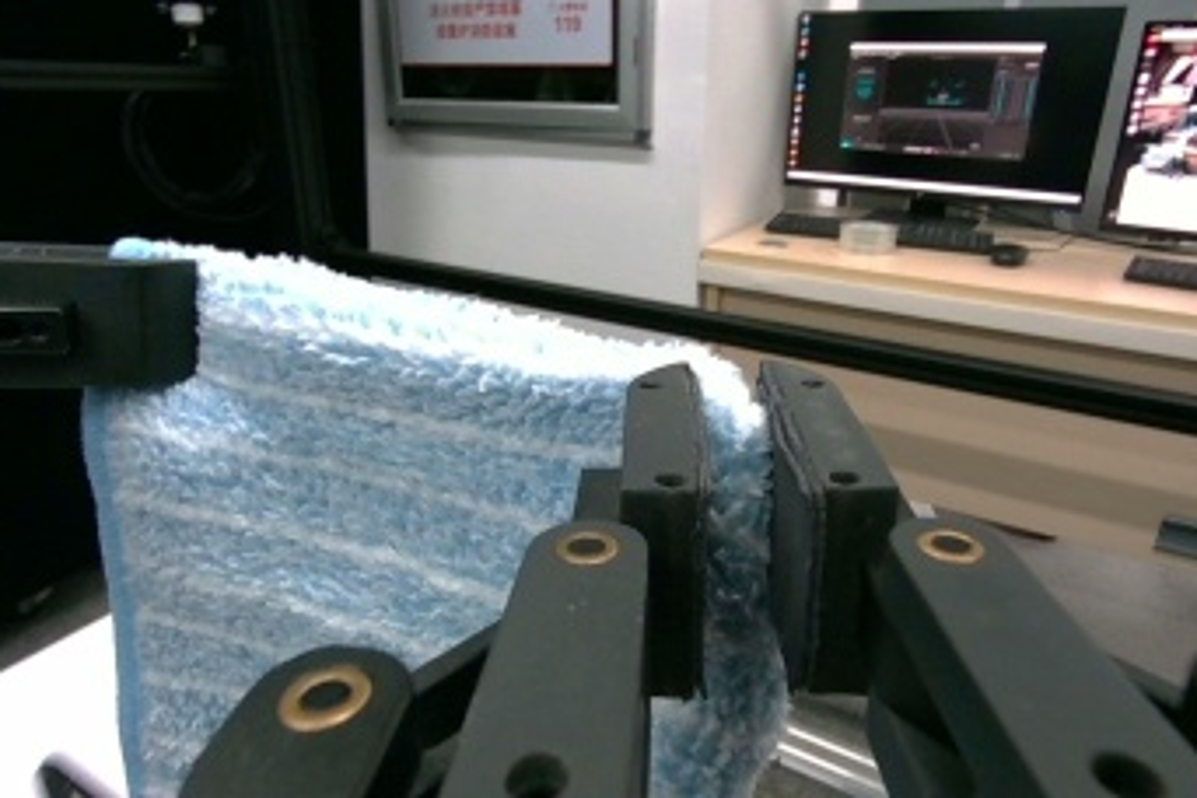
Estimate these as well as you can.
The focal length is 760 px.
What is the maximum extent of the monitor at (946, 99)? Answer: 0.600 metres.
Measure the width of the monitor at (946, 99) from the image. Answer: 0.366 metres.
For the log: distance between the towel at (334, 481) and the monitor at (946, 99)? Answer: 1.606 metres.
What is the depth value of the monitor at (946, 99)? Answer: 1.506 metres.
